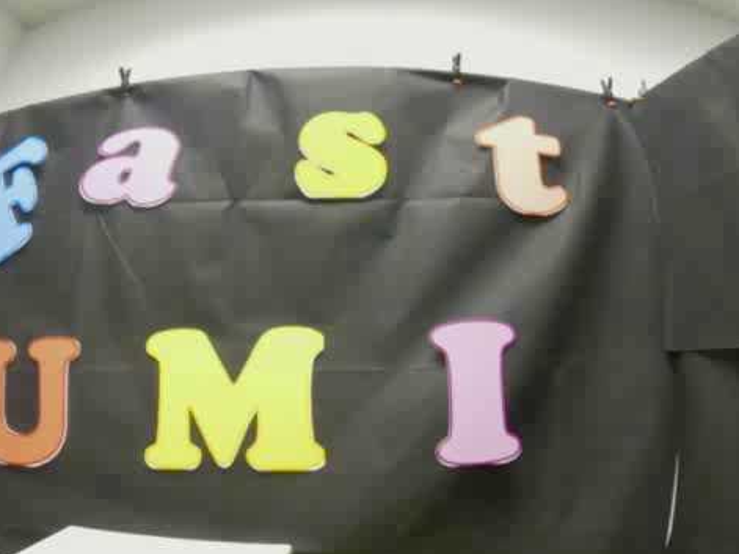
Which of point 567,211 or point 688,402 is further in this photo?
point 567,211

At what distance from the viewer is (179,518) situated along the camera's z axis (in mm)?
834

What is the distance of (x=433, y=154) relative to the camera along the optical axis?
1086mm

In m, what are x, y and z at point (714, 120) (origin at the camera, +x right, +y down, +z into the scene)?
(0.723, -0.443, 0.845)

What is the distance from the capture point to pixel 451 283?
0.99 meters

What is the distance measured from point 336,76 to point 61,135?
69.9 cm

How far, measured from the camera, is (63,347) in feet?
3.04

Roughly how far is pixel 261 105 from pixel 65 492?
1.07m

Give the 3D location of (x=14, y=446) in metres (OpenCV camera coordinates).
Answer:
(-0.796, 0.372, 0.854)

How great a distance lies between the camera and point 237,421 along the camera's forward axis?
907mm

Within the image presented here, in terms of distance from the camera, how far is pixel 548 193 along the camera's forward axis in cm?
104.3

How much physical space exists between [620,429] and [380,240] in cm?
65.4

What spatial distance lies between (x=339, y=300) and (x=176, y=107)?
69.2 centimetres

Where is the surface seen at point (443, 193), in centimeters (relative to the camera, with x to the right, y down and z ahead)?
(15.4, -20.5, 105.2)

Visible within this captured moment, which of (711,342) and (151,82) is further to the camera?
(151,82)

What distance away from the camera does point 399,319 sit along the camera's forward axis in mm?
967

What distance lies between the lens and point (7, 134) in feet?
3.52

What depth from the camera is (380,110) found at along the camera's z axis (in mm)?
1117

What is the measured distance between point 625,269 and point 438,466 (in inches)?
24.33

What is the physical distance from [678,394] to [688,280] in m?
0.28
